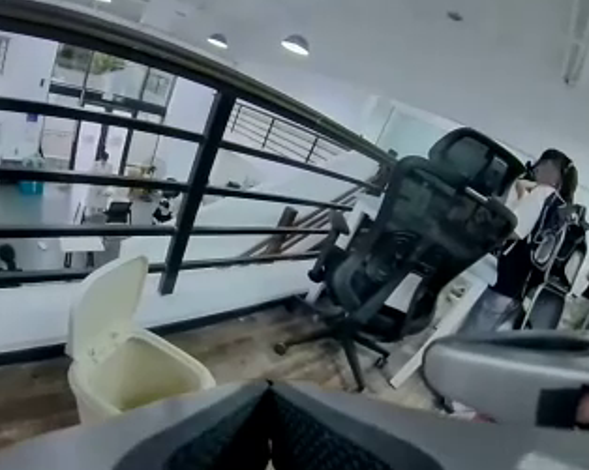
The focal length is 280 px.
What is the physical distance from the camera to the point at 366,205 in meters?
1.523

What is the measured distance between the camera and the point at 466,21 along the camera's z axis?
285.2 centimetres

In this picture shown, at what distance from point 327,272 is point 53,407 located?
3.808ft

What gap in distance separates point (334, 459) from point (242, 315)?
138.9cm

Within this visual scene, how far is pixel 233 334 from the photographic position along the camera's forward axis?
1255 mm

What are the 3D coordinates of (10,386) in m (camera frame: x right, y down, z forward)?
(-0.860, 0.474, 0.551)

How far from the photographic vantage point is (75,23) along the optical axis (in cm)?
44.0

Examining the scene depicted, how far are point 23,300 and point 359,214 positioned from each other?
5.167ft

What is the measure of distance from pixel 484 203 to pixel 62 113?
1.277 metres

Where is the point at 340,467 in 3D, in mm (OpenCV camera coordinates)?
(15, 65, 66)

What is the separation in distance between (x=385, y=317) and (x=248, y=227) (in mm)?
713

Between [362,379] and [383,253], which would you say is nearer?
[383,253]

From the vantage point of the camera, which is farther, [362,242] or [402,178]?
[362,242]

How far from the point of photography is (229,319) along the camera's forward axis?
1.321m

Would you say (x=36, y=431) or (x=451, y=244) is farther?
(x=451, y=244)

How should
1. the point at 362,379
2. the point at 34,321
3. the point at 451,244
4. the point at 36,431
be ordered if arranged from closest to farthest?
the point at 36,431
the point at 34,321
the point at 451,244
the point at 362,379

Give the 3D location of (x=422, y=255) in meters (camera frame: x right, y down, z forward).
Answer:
(0.501, 0.078, 1.072)

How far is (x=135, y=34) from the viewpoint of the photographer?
55.4cm

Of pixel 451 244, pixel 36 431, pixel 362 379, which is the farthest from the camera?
pixel 362 379

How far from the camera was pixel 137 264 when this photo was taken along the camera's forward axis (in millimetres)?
479

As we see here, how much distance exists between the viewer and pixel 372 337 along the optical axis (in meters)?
1.174

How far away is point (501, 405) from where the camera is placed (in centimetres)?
10.3

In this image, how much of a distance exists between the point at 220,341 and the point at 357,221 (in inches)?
36.44
